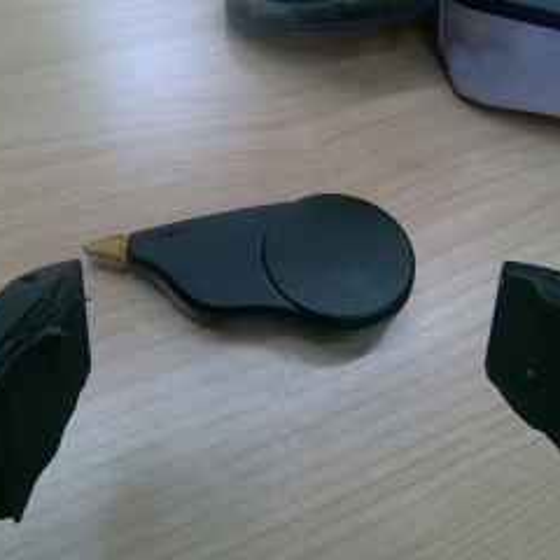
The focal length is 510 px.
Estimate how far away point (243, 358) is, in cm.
15.6
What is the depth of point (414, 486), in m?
0.139
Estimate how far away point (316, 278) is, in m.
0.152
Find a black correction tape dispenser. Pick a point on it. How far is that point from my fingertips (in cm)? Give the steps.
Where the fingertips would meet: pixel (281, 313), depth ≈ 11.4 cm
Black correction tape dispenser: pixel (297, 267), depth ≈ 15.4 cm
Forward = object depth − fingertip depth = 15.4 − 11.4 = 4.0 cm
Right of the fingertips ≈ 0.8 cm
Down from the fingertips ≈ -1.1 cm
Straight-line distance = √(forward² + right² + down²) = √(4.0² + 0.8² + (-1.1)²) = 4.2 cm
